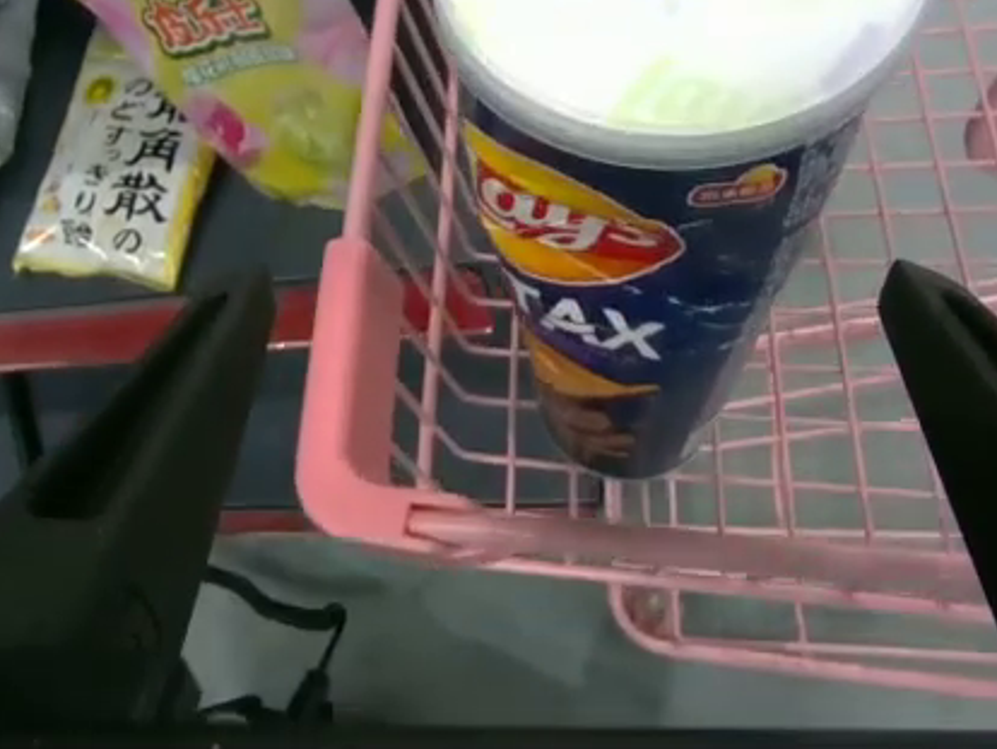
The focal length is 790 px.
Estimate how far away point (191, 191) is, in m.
0.515
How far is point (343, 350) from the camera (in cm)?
19.3
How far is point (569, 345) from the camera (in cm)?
17.6
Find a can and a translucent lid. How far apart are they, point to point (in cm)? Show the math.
Can: at (673, 83), depth ~ 9.5 cm
Translucent lid: at (677, 15), depth ~ 9.6 cm
Gap across the image ~ 0.9 cm
Depth gap = 9.6 - 9.5 = 0.1 cm
Straight-line distance = sqrt(gap across the image**2 + depth gap**2) = sqrt(0.9**2 + 0.1**2) = 0.9 cm
